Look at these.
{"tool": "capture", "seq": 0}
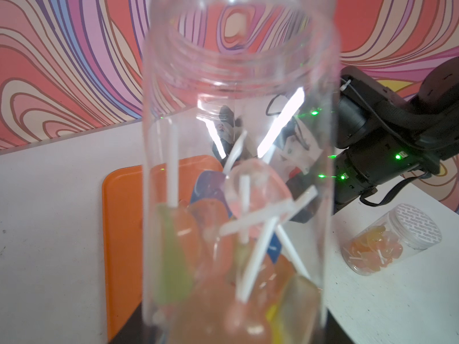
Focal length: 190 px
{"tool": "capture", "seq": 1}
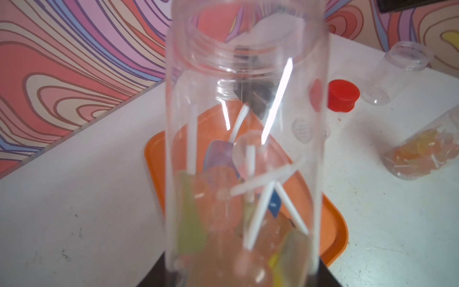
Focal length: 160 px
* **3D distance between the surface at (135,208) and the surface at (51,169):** 19 centimeters
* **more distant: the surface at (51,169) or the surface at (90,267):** the surface at (51,169)
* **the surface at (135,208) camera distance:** 26 centimeters
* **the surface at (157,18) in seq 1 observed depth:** 37 centimeters
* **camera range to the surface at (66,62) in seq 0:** 35 centimeters
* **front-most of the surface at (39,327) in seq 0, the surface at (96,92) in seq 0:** the surface at (39,327) in seq 0
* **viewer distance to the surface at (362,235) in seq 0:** 32 centimeters
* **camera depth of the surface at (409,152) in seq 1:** 25 centimeters
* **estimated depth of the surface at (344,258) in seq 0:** 34 centimeters
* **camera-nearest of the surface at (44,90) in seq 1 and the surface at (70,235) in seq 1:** the surface at (70,235) in seq 1
